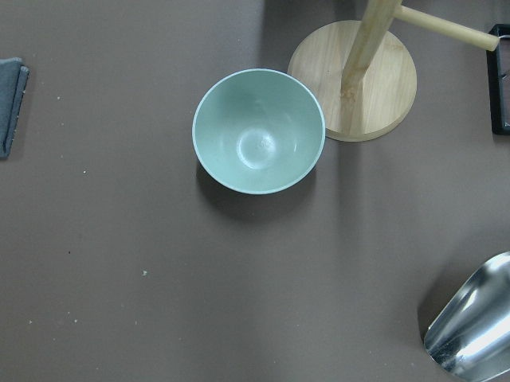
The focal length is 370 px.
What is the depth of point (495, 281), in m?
0.373
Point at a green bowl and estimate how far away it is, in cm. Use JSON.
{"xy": [259, 126], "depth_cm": 42.3}
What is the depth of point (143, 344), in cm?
38.9
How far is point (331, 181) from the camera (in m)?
0.417
